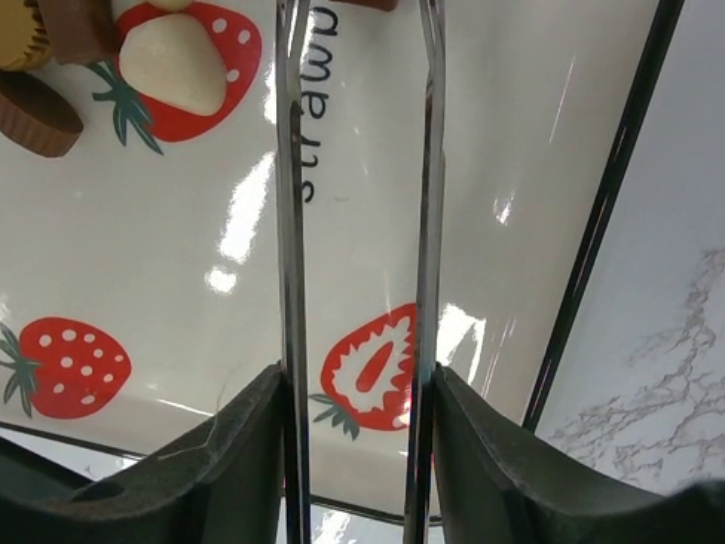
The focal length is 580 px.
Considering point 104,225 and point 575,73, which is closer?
point 575,73

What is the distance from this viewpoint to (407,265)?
21.4 centimetres

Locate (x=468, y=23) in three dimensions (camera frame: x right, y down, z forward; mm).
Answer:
(34, -78, 186)

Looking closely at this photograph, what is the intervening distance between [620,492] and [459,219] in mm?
144

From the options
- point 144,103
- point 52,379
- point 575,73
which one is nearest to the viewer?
point 575,73

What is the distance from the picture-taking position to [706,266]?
203 mm

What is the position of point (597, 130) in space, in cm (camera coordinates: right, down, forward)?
(7.6, -4.5, 18.8)

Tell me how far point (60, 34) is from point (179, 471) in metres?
0.163

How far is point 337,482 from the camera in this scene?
24.4 centimetres

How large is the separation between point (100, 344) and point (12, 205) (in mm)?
64

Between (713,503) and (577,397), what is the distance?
8.10 inches

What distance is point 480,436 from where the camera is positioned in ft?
0.313

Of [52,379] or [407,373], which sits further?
[52,379]

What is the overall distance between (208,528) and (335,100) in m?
0.159

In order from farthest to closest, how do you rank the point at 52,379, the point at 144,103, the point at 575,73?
the point at 52,379
the point at 144,103
the point at 575,73

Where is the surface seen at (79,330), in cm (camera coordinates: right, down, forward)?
(-11.9, 2.5, 24.3)

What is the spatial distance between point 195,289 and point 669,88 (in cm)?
18.2

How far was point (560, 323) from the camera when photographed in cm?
19.9

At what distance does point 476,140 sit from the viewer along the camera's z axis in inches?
7.76

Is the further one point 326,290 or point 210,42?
point 326,290

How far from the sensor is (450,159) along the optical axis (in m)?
0.200

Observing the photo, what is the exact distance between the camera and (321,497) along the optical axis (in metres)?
0.238

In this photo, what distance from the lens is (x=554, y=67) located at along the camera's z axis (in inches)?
7.33
